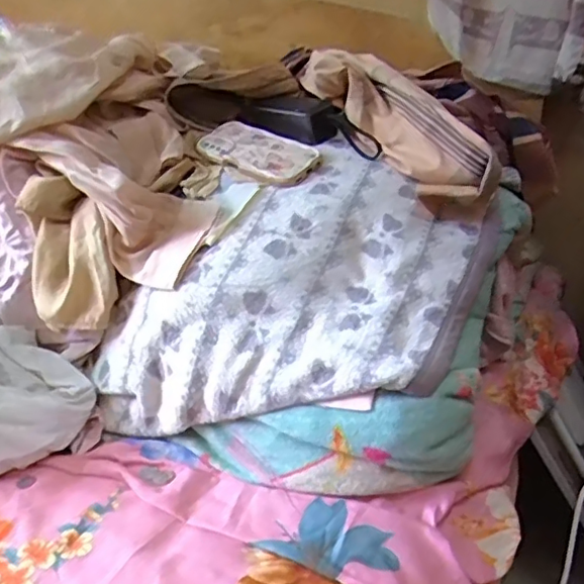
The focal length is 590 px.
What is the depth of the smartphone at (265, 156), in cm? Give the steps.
Edges: (202, 136), (308, 171)
Actual size parallel to the image plane ≈ 14.9 cm
Apparent size = √((308 - 202)² + (171 - 136)²) = 112 px
Distance from the camera = focal length · actual size / apparent size = 590 · 14.9 / 112 = 78.5 cm
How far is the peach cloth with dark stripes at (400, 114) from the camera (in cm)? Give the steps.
Edges: (317, 49), (489, 193)
Actual size parallel to the image plane ≈ 29.6 cm
Apparent size = √((489 - 317)² + (193 - 49)²) = 224 px
Distance from the camera = focal length · actual size / apparent size = 590 · 29.6 / 224 = 78.0 cm
